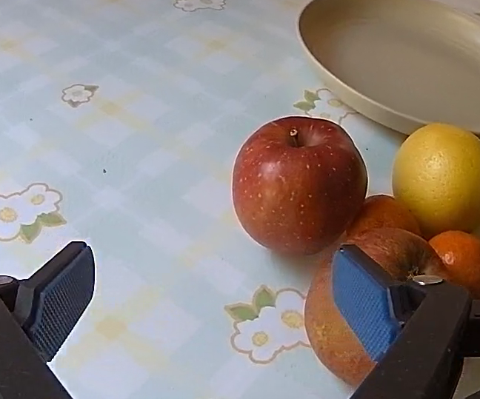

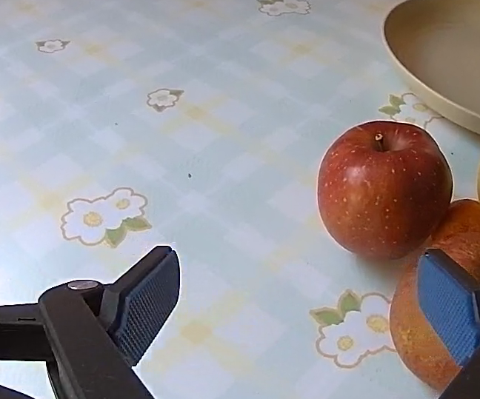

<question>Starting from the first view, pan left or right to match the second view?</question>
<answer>Left</answer>
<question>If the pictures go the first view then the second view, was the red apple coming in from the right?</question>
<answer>No</answer>
